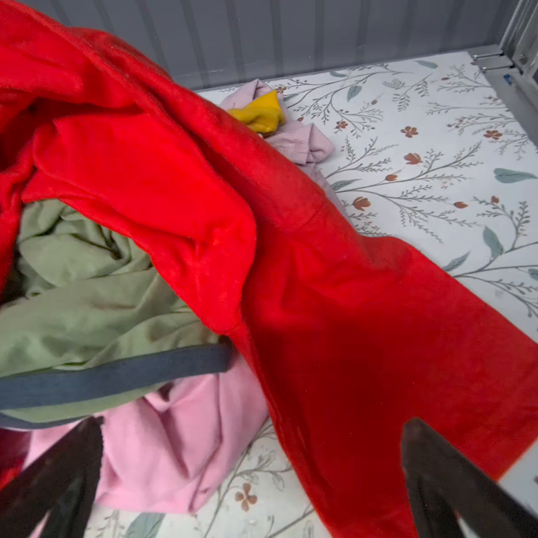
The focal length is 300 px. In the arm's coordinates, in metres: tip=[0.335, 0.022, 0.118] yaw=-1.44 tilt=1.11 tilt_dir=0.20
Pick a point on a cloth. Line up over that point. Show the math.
Cloth: pixel (176, 440)
Where the gripper would land: (275, 466)
Error right in the image: about -0.056 m
Error up in the image: about 0.011 m
Image right, in the arm's axes = (cos(yaw), sin(yaw)) = (cos(-1.44), sin(-1.44)) = (0.130, -0.991)
Image up, in the arm's axes = (-sin(yaw), cos(yaw)) = (0.991, 0.130)
Move = error right * image right + error up * image up = -0.056 * (0.130, -0.991) + 0.011 * (0.991, 0.130) = (0.004, 0.057) m
Goal = tip + move = (0.335, 0.022) + (0.004, 0.057) = (0.339, 0.079) m
Distance to move = sqrt(0.004^2 + 0.057^2) = 0.057 m
Lined up already (within 0.02 m)? 0.057 >= 0.02, so no
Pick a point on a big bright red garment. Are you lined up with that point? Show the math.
Big bright red garment: pixel (0, 109)
Where the gripper would land: (275, 466)
Error right in the image: about -0.128 m
Error up in the image: about 0.142 m
Image right, in the arm's axes = (cos(yaw), sin(yaw)) = (cos(-1.44), sin(-1.44)) = (0.130, -0.991)
Image up, in the arm's axes = (-sin(yaw), cos(yaw)) = (0.991, 0.130)
Move = error right * image right + error up * image up = -0.128 * (0.130, -0.991) + 0.142 * (0.991, 0.130) = (0.124, 0.145) m
Goal = tip + move = (0.335, 0.022) + (0.124, 0.145) = (0.459, 0.167) m
Distance to move = sqrt(0.124^2 + 0.145^2) = 0.191 m
Lined up (within 0.02 m)? 0.191 >= 0.02, so no
